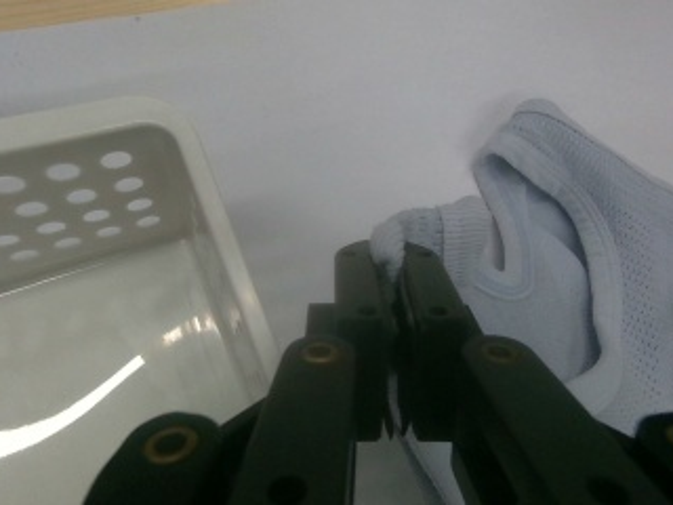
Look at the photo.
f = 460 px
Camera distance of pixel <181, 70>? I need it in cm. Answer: Roughly 22.7 centimetres.
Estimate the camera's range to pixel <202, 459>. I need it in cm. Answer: It's about 5.5 centimetres away.
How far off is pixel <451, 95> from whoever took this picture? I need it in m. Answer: 0.259 metres, roughly.
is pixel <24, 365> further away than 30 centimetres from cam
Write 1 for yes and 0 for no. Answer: 0
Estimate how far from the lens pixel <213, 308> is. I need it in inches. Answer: 7.8 inches.
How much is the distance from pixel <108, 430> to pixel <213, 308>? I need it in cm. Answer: ~6.1 centimetres
